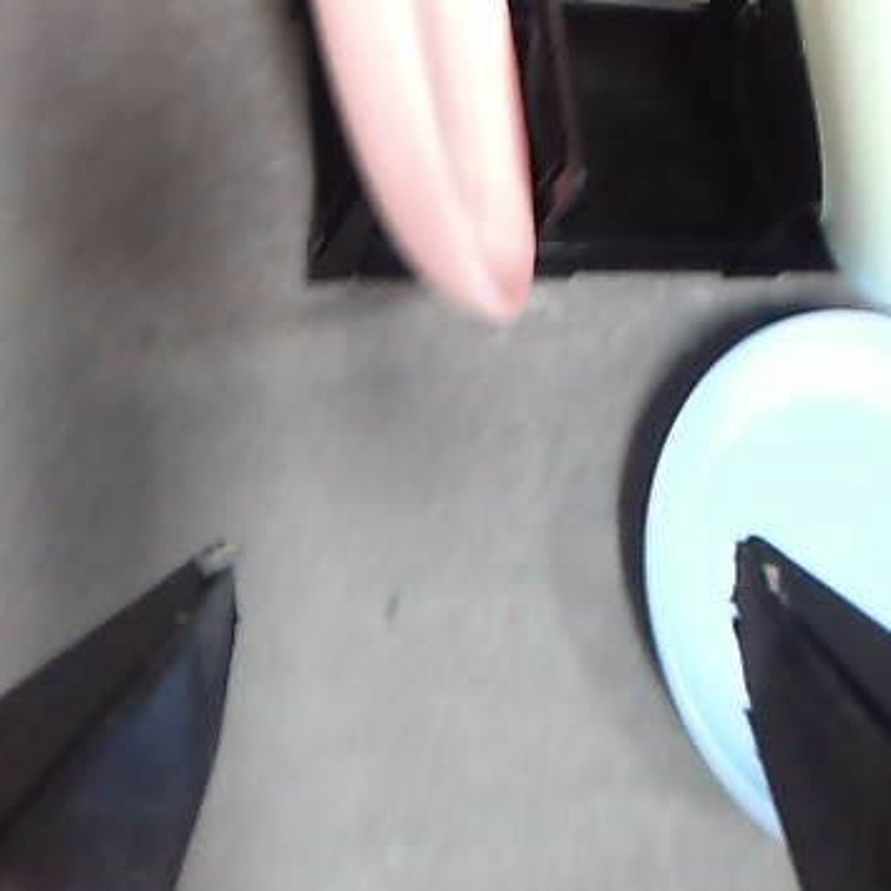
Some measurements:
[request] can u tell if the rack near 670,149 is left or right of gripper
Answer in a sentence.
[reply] Pretty sure it's right.
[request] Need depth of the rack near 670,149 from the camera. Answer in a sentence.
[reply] The rack near 670,149 sits about 46.2 cm away.
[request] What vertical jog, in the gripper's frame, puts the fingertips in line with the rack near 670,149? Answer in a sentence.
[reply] Move 3.2 cm down.
